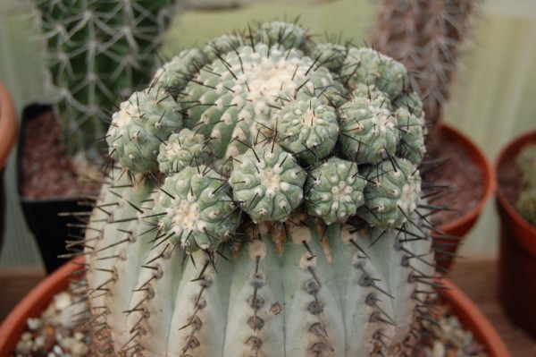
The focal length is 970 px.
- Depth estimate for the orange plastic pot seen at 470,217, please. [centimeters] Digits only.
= 45.3
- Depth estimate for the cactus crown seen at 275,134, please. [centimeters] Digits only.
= 31.6
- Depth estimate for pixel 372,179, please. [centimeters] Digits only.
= 31.9
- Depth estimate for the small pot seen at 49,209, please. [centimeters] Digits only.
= 45.2
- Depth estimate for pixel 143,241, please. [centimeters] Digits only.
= 33.0
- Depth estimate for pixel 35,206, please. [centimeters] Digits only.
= 45.3
